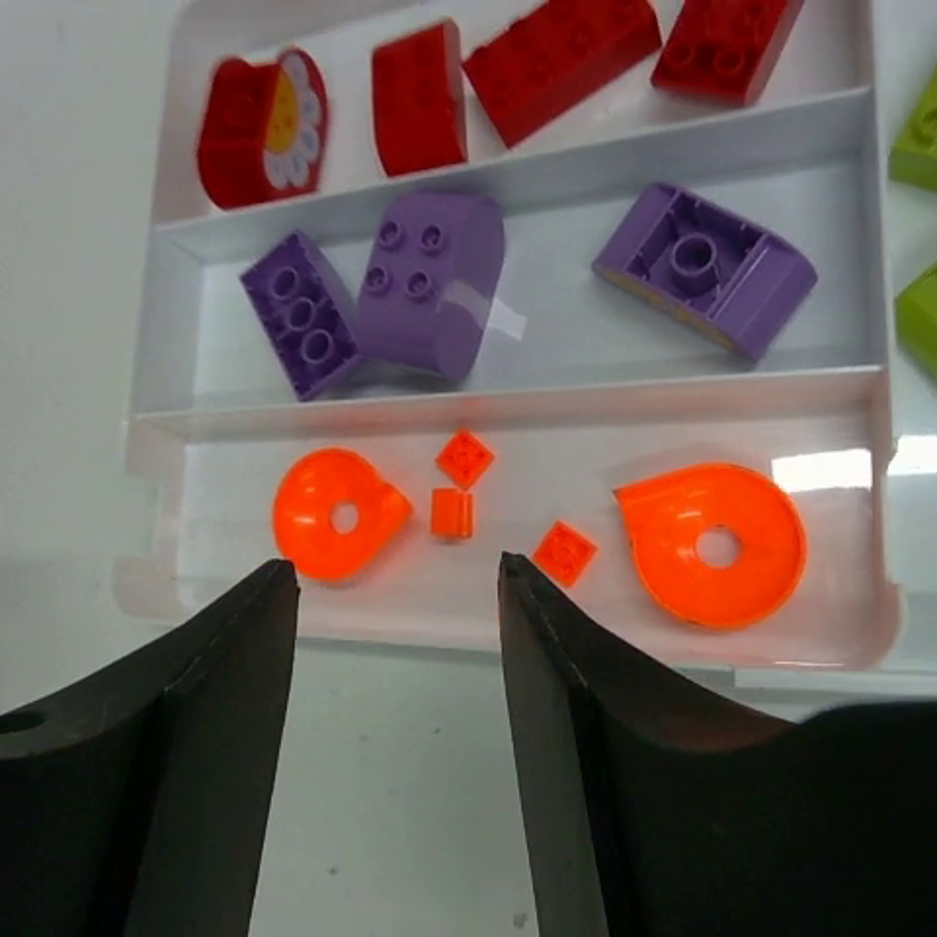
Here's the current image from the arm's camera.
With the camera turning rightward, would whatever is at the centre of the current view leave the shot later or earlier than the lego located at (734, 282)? earlier
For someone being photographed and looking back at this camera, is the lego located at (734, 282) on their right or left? left
